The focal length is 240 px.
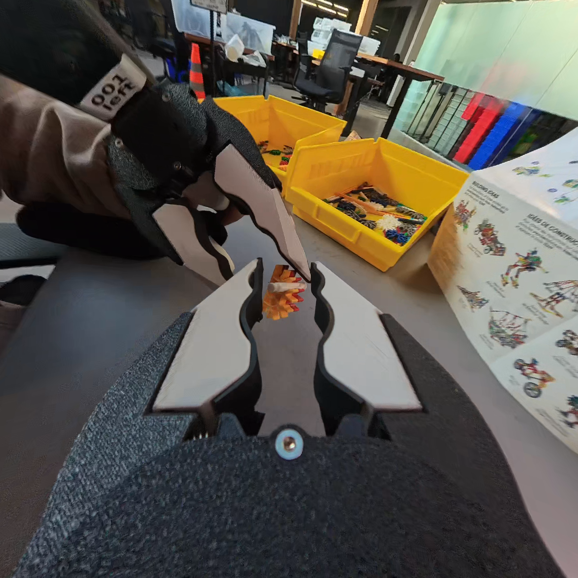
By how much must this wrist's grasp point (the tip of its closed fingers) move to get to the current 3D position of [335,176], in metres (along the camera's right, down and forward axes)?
(0.089, -0.201, 0.312)

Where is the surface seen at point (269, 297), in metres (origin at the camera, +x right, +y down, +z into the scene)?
(-0.013, 0.006, 0.168)

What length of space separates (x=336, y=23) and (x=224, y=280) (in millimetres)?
5320

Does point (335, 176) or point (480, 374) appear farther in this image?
point (335, 176)

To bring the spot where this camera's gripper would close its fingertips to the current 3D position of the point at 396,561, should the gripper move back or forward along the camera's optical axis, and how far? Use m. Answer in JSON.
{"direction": "back", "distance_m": 0.115}

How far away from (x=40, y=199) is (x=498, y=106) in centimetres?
537.8

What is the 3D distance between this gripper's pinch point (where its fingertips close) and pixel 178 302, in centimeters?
15.3

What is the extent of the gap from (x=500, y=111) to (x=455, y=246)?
501.2 centimetres

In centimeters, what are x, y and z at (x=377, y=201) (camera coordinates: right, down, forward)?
(19.0, -18.8, 51.9)

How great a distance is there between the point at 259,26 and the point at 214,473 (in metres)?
2.990

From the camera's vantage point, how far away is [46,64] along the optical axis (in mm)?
101

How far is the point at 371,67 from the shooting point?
9.541 feet

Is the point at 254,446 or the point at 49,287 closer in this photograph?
the point at 254,446

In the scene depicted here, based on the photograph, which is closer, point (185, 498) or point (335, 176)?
point (185, 498)

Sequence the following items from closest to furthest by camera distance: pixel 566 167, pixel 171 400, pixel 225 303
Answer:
pixel 171 400, pixel 225 303, pixel 566 167

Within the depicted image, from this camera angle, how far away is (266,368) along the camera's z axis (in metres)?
0.221

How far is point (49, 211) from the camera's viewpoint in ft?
0.895

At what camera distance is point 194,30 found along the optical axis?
6.542ft

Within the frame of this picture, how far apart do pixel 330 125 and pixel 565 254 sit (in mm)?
525

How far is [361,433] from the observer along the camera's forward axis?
5.7 cm

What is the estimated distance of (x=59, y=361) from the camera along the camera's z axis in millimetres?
189

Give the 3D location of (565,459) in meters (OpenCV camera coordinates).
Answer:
(0.252, 0.155, 0.221)

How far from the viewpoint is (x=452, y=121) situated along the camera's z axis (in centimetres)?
423.8

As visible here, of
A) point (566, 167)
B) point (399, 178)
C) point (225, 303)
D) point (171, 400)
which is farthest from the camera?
point (399, 178)

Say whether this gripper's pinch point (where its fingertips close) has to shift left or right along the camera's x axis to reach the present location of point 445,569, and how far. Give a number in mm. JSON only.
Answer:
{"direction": "right", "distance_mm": 24}

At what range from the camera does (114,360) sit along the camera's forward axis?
19.8cm

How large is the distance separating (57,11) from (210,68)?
8.964 feet
